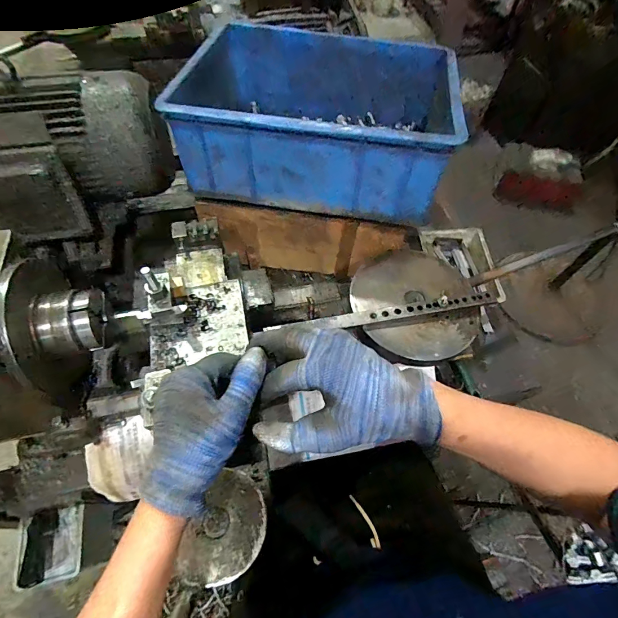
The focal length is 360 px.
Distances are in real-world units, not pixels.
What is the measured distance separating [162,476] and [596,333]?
1.955m

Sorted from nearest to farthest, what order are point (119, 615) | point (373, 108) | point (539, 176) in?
point (119, 615), point (373, 108), point (539, 176)

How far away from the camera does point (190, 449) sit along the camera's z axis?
0.247 metres

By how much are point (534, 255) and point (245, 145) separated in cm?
164.4

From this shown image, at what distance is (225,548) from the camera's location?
35.0 centimetres

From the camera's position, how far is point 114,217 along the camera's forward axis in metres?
0.664

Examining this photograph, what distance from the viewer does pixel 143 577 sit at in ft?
0.775

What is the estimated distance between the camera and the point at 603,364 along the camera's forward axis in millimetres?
1487

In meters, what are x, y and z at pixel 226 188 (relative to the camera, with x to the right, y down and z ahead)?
(-0.127, -0.187, 0.566)

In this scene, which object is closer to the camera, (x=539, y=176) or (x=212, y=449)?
(x=212, y=449)

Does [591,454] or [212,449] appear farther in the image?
[591,454]

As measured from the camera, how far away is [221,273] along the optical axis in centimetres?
53.1

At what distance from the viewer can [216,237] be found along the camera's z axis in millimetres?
570

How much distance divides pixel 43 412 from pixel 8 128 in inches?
16.09

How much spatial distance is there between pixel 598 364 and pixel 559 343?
0.176m

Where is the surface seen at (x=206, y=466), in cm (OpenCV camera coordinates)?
(-7.1, 10.8, 25.2)

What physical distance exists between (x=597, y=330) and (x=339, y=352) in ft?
6.095

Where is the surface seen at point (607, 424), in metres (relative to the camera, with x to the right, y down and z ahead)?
(1.198, 0.464, 1.464)

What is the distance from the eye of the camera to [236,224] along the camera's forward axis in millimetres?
634

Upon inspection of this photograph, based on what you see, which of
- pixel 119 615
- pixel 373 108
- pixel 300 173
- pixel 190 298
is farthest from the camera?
pixel 373 108

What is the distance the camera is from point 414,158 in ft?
1.553

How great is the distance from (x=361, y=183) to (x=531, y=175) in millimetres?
1880

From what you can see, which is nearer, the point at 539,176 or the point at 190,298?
the point at 190,298
